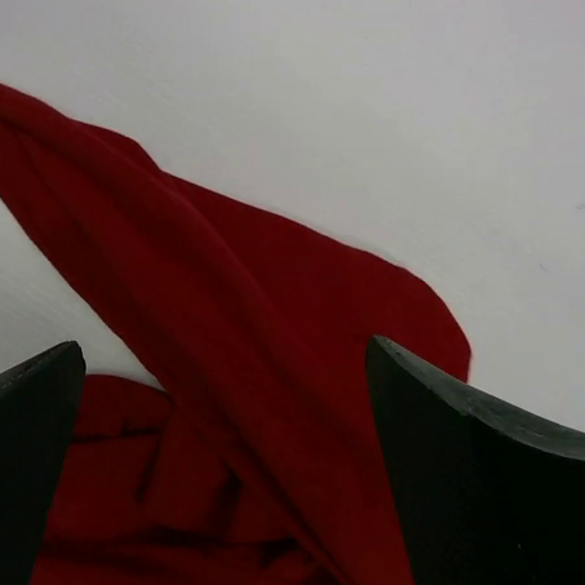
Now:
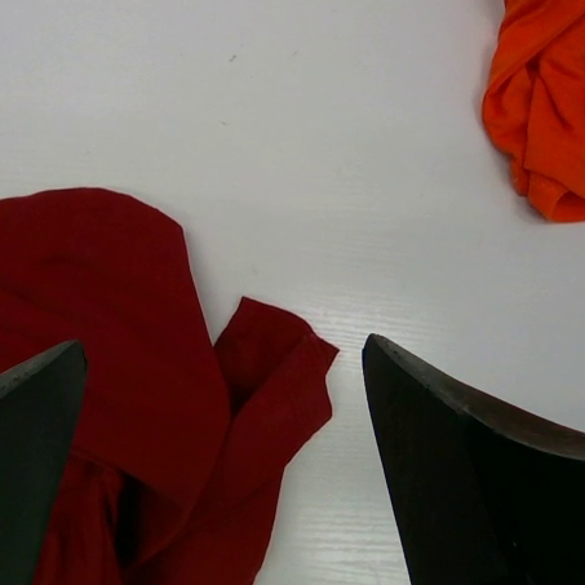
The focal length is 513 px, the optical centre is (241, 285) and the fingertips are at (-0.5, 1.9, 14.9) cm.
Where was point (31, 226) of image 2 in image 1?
[345, 285]
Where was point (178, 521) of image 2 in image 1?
out of view
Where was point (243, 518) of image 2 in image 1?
out of view
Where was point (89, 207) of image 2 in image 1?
[408, 297]
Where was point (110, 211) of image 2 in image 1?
[425, 312]
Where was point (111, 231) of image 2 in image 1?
[418, 334]
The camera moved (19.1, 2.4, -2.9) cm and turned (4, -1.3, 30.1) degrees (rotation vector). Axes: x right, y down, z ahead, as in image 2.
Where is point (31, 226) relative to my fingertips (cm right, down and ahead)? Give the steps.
Match in image 1: (345, 285)
Lens distortion: small
Corrected for the turn = (345, 285) rotated by (-4, 1.3, -30.1) degrees = (352, 264)
Shift in x = 352 - 31 = 321 px
Pixels from centre = 352 - 241 = 111 px
Depth = (focal length × move right - pixels from centre × move ahead) / shift = (513 × 19.1 - 111 × (-2.9)) / 321 = (9798.3 - (-321.9)) / 321 = 10120.2 / 321 = 31.5 cm
Right of the camera = (x - centre x) × depth / focal length = (31 - 241) × 31.5 / 513 = -12.9 cm
Down from the camera = (y - centre y) × depth / focal length = (226 - 285) × 31.5 / 513 = -3.6 cm
From the fingertips = (right, down, depth) - fingertips = (-12.9, -3.6, 31.5) - (-0.5, 1.9, 14.9) = (-12.4, -5.5, 16.6) cm
Would closing now pinch that exact spot? no
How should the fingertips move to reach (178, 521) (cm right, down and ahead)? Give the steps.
Match in image 1: out of view, so can't triangulate
Depth ≈ 24.5 cm
Right of the camera = (x - centre x) × depth / focal length = (178 - 241) × 24.5 / 513 = -3.0 cm
Down from the camera = (y - centre y) × depth / focal length = (521 - 285) × 24.5 / 513 = 11.3 cm
From the fingertips = (right, down, depth) - fingertips = (-3.0, 11.3, 24.5) - (-0.5, 1.9, 14.9) = (-2.5, 9.4, 9.6) cm
Would closing now pinch that exact spot? no
